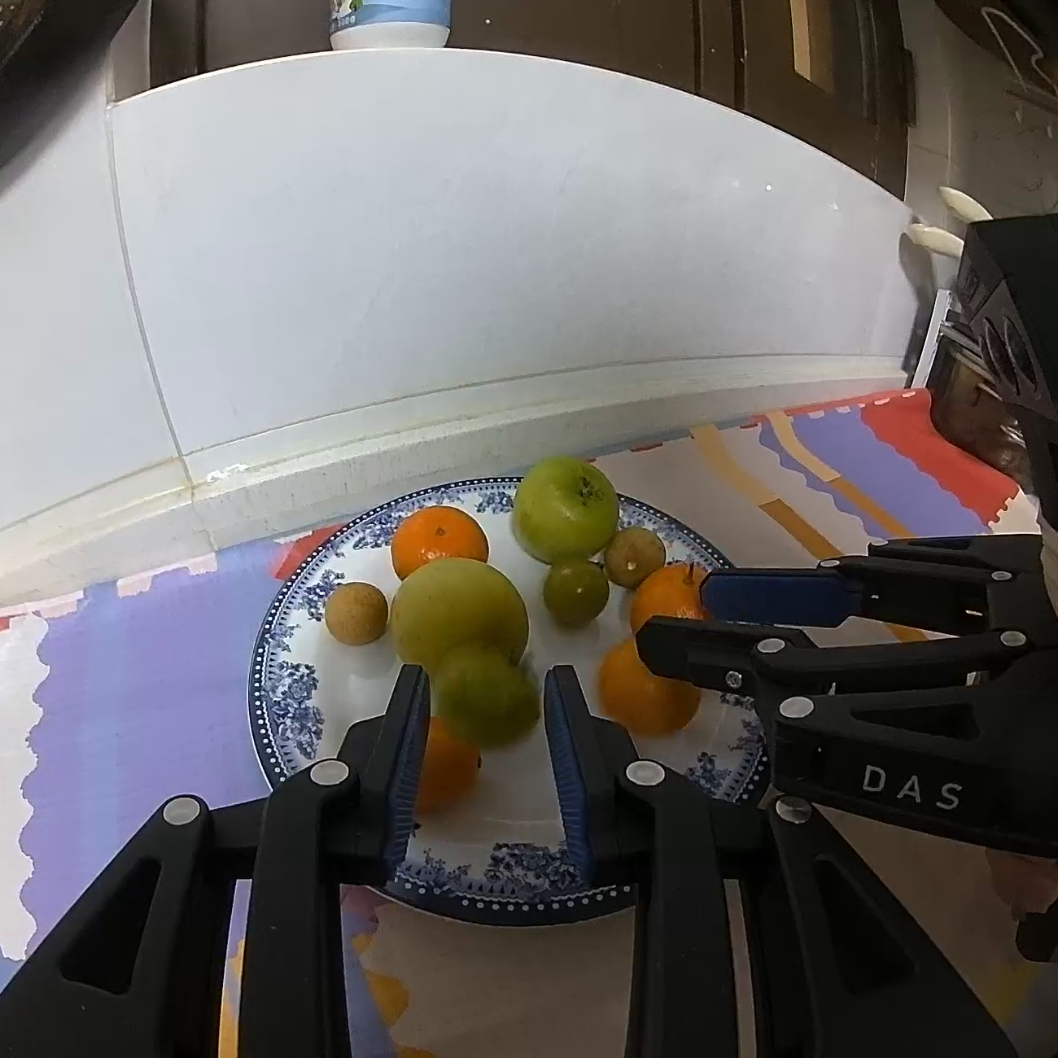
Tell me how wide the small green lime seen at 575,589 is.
2.8cm
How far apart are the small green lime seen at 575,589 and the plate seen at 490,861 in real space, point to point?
11.1cm
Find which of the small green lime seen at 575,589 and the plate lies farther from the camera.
The small green lime
